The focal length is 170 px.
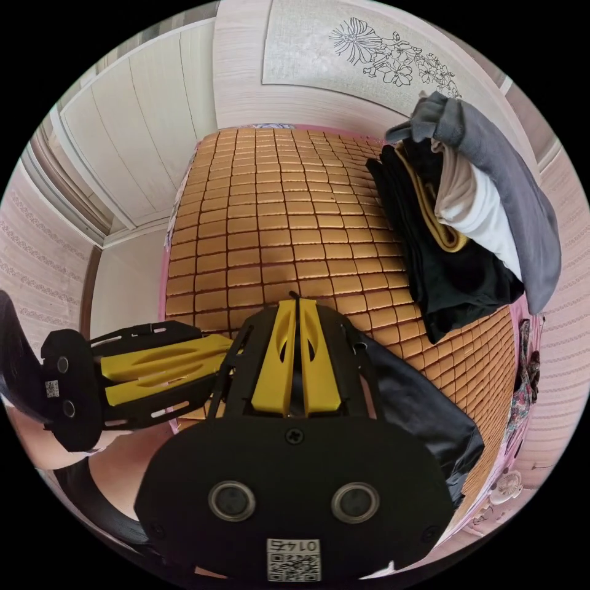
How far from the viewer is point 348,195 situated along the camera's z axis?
21.9 cm

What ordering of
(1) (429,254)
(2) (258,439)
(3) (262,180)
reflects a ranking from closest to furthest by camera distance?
(2) (258,439) → (1) (429,254) → (3) (262,180)

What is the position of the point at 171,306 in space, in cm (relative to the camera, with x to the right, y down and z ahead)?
(-12.8, 0.6, 15.2)

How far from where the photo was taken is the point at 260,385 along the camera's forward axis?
0.065 metres

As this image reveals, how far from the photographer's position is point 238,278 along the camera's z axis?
0.168 m

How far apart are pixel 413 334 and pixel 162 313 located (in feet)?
0.943

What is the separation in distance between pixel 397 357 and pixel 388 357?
0.012 metres

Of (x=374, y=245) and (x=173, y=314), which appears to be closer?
(x=173, y=314)

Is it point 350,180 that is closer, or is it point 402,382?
point 402,382

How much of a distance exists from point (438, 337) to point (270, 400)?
21.3 centimetres

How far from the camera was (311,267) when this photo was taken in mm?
181

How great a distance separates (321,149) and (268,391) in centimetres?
37.5

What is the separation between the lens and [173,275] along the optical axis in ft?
0.525

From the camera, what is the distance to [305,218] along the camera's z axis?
7.77 inches

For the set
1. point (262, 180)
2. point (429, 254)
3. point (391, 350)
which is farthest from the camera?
point (262, 180)

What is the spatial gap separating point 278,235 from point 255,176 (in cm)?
11.6

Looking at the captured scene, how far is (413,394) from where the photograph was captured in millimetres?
156

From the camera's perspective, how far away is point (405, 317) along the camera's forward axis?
18.2cm

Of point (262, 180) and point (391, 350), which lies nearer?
point (391, 350)

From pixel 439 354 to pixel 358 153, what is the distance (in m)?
0.378

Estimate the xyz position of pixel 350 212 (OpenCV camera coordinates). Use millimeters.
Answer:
(73, -119, 209)

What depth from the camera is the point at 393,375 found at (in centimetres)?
15.8

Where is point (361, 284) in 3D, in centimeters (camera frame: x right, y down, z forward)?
(7.3, -1.8, 18.4)
